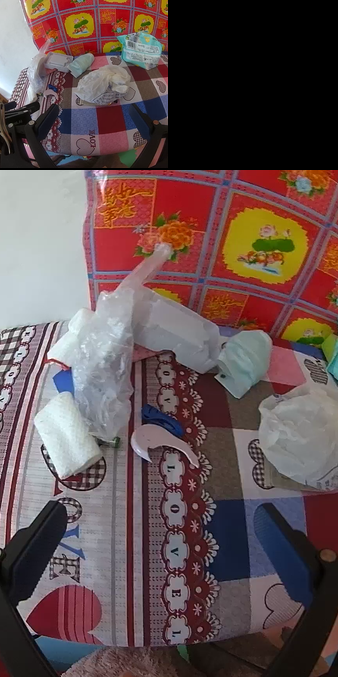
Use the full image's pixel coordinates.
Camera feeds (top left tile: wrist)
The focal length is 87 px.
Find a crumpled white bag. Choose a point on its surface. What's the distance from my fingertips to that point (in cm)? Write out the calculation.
Where the fingertips would meet: at (94, 103), depth: about 12.9 cm
Crumpled white bag: at (103, 82), depth: about 22.7 cm
Forward = object depth - fingertip depth = 22.7 - 12.9 = 9.8 cm
Right of the fingertips: about 2.5 cm
Down from the fingertips: about -3.0 cm
Distance = sqrt(forward^2 + right^2 + down^2) = sqrt(9.8^2 + 2.5^2 + (-3.0)^2) = 10.5 cm
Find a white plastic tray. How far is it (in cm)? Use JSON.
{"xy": [58, 61], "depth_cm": 32.0}
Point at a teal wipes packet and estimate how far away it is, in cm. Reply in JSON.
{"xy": [140, 52], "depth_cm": 30.1}
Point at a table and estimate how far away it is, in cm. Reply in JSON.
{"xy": [108, 117], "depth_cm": 21.8}
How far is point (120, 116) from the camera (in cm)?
21.6
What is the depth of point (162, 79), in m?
0.27
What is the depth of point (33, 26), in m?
0.24
